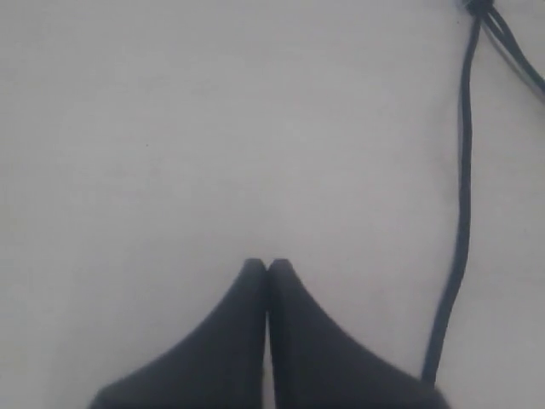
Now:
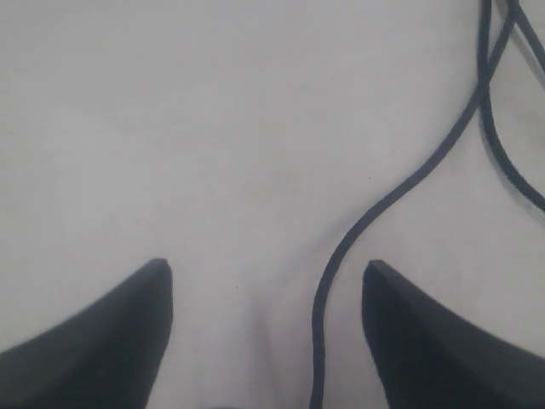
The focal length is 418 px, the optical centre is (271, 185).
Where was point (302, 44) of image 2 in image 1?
[342, 21]
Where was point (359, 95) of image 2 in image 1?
[380, 63]
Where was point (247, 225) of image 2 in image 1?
[277, 115]
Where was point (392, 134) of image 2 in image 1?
[401, 92]
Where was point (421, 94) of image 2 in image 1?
[426, 76]
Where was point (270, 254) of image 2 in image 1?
[292, 138]
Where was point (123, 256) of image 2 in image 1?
[165, 105]
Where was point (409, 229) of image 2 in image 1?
[405, 152]
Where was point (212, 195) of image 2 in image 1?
[251, 88]
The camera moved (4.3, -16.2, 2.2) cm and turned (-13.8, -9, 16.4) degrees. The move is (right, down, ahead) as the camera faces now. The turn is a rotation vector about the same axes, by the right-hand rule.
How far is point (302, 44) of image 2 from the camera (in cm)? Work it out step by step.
In image 1: (342, 21)
Lens distortion: small
With the camera's turn undone = (342, 21) rotated by (13.8, 9, -16.4) degrees = (352, -145)
Shift in y = -145 - 44 = -189 px
Pixels from centre = -145 - 185 = -330 px
Depth = (focal length * move down - pixels from centre * move ahead) / shift = (418 * (-16.2) - (-330) * 2.2) / (-189) = (-6771.6 - (-726)) / (-189) = -6045.6 / (-189) = 32.0 cm
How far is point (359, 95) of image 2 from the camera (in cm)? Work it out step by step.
In image 1: (380, 63)
Lens distortion: small
With the camera's turn undone = (380, 63) rotated by (13.8, 9, -16.4) degrees = (409, -109)
Shift in y = -109 - 95 = -204 px
Pixels from centre = -109 - 185 = -294 px
Depth = (focal length * move down - pixels from centre * move ahead) / shift = (418 * (-16.2) - (-294) * 2.2) / (-204) = (-6771.6 - (-646.8)) / (-204) = -6124.8 / (-204) = 30.0 cm
